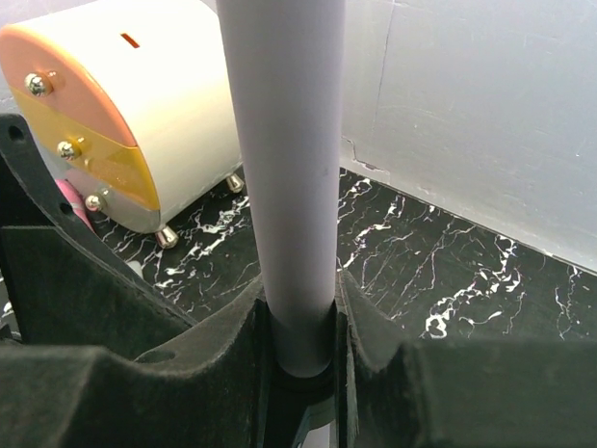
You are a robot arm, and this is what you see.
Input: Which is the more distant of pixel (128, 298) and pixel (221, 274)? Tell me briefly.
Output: Pixel (221, 274), by depth.
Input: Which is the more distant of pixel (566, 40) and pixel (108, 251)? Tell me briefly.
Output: Pixel (566, 40), by depth.
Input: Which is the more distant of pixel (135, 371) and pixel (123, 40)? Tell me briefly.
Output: Pixel (123, 40), by depth.
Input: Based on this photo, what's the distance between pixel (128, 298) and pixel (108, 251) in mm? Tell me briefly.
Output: Estimated: 22 mm.
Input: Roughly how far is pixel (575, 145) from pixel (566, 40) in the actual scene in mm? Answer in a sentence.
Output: It's about 113 mm.
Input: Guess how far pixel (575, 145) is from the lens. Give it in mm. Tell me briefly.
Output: Somewhere near 442 mm.
